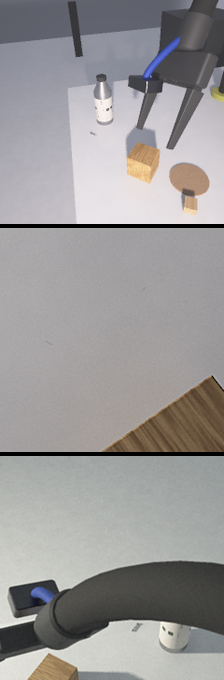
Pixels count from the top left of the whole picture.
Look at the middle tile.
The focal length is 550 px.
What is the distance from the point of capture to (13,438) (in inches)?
9.41

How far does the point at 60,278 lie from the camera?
25.6 centimetres

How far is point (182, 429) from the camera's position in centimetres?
17.2

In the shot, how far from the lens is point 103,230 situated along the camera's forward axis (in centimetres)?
25.9

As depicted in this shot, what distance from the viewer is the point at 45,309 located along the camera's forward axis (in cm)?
25.3

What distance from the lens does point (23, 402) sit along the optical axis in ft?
0.80

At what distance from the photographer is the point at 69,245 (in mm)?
259

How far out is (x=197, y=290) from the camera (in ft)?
0.81

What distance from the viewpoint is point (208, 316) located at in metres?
0.24
